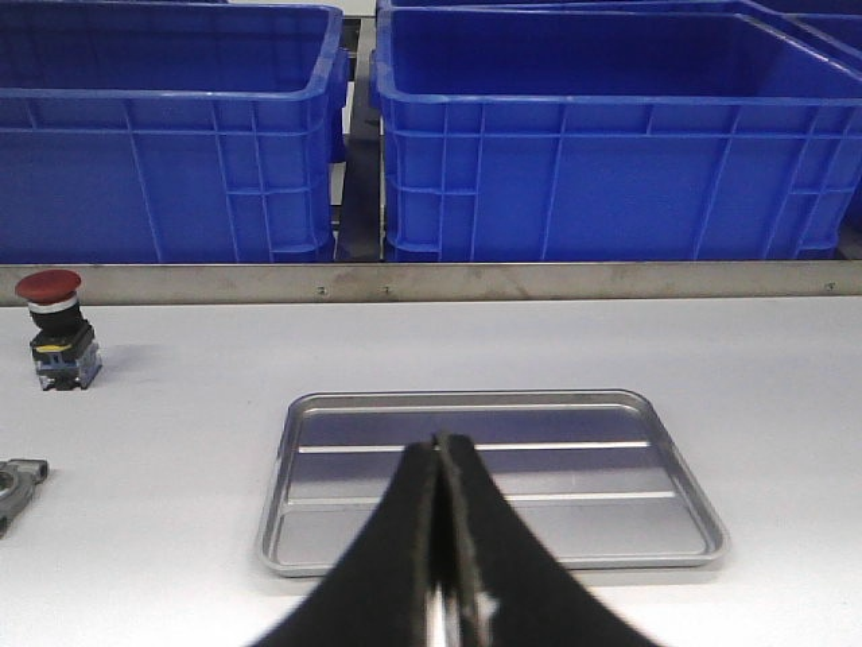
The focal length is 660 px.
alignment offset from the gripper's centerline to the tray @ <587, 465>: right: 9 cm, down: 16 cm
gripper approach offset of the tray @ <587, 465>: 24 cm
